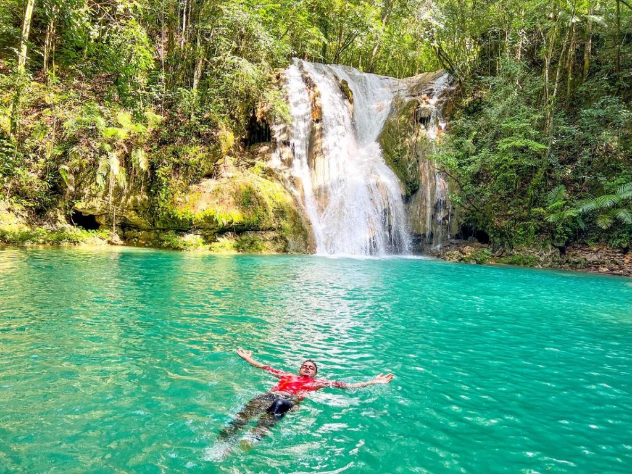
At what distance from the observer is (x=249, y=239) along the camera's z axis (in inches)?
729

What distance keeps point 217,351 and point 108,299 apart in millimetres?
3470

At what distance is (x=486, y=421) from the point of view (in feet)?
11.7

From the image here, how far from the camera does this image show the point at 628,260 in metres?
16.7

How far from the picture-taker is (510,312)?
26.5 feet

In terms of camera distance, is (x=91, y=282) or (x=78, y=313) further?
(x=91, y=282)

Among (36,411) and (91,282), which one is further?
(91,282)

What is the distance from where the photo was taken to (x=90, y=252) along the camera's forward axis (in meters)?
13.7

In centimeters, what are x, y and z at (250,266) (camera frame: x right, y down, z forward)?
(-221, 99, 1304)

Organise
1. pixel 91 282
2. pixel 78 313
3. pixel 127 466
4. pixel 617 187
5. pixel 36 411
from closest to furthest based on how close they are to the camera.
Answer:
pixel 127 466, pixel 36 411, pixel 78 313, pixel 91 282, pixel 617 187

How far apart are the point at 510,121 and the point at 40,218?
70.5ft

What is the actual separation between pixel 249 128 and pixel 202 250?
8461mm

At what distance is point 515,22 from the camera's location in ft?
72.1

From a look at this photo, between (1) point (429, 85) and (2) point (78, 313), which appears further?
(1) point (429, 85)

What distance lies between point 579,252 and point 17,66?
23536 mm

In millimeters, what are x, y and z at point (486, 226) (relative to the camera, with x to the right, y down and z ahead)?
(8767, -555, 19922)

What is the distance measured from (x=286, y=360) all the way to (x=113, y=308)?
356 centimetres

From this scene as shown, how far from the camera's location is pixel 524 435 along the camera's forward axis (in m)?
3.32

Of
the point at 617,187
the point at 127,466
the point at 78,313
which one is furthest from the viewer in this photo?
the point at 617,187

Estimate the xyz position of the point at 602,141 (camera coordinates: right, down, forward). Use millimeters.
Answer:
(13411, -4461, 18141)

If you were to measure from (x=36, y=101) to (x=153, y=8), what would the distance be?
784cm

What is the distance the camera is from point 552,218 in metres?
17.5

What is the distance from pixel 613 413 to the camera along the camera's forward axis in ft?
12.4
